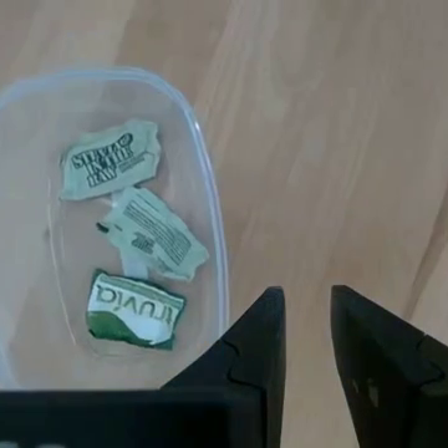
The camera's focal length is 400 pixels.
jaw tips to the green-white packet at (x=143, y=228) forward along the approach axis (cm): 9.4
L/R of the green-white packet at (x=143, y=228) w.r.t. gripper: left
